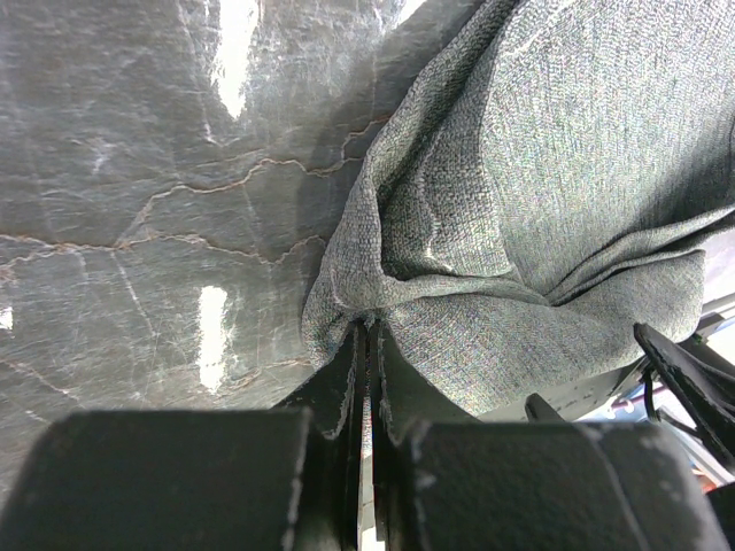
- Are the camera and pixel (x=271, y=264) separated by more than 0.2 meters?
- no
